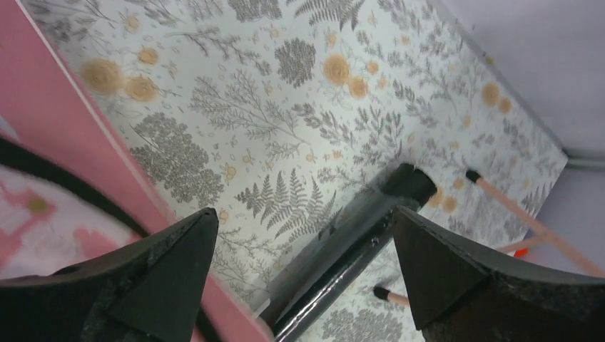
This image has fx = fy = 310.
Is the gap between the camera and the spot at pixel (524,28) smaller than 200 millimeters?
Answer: no
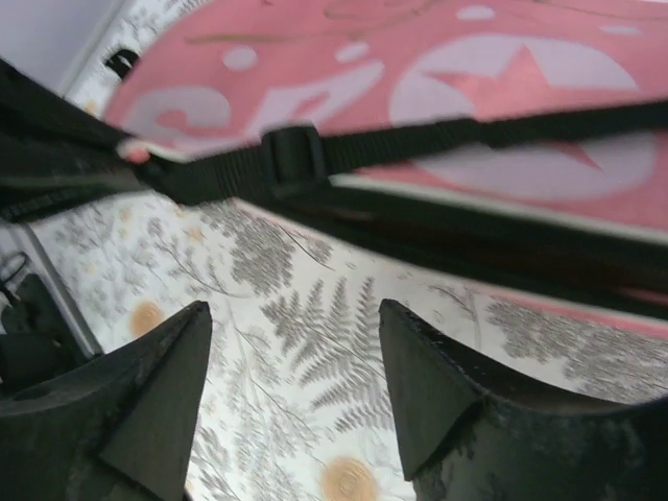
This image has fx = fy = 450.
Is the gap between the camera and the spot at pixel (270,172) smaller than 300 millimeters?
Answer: yes
